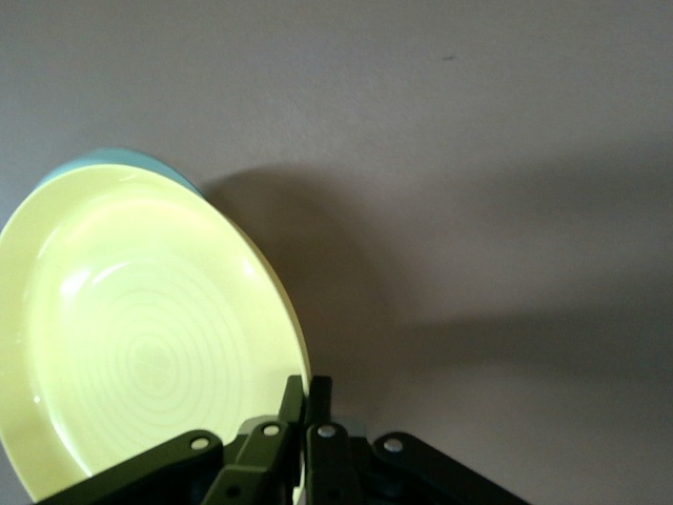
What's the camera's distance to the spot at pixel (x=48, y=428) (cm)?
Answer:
23.4 cm
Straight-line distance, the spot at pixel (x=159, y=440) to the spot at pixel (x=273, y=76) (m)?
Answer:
0.206 m
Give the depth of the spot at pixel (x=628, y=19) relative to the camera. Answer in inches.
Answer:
6.5 in
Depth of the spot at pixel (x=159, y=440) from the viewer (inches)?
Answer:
8.7 in
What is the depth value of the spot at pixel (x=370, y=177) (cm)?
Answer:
21.4 cm
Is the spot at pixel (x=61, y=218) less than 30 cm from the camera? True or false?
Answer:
true
